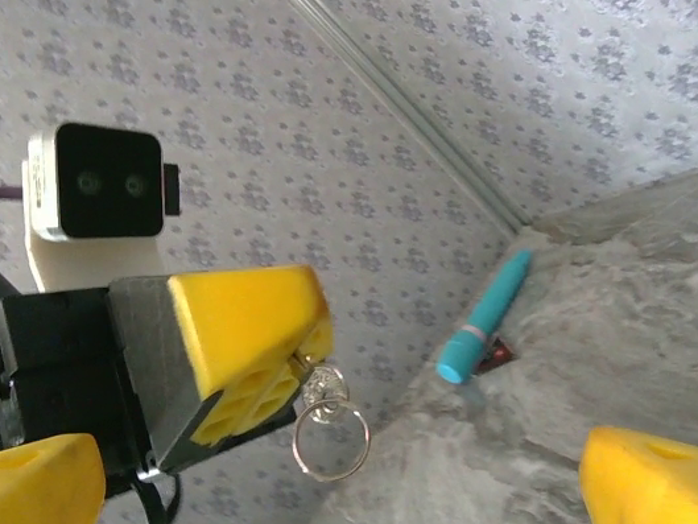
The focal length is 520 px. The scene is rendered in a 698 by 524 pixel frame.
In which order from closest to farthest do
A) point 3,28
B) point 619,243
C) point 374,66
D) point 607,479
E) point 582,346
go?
point 607,479, point 582,346, point 619,243, point 3,28, point 374,66

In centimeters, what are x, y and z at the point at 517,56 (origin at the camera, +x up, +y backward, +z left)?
(27.3, -68.4, -22.3)

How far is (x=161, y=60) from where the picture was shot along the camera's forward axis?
0.750m

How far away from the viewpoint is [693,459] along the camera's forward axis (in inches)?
3.03

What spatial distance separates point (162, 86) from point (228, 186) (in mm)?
174

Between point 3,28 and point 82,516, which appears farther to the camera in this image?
point 3,28

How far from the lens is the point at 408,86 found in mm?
862

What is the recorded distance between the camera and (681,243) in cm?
54.1

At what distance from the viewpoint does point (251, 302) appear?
137 mm

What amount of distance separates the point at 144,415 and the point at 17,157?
663mm

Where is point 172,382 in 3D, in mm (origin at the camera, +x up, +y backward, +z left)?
(-33, -141, 49)

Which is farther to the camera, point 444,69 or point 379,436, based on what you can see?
point 444,69

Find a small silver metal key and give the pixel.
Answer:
[321, 383]

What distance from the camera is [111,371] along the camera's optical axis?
0.551 feet

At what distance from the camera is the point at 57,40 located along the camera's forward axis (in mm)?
701

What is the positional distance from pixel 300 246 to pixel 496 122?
358 millimetres

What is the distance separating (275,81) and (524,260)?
18.49 inches

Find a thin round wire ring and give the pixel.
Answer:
(331, 436)

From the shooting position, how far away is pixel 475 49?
28.37 inches
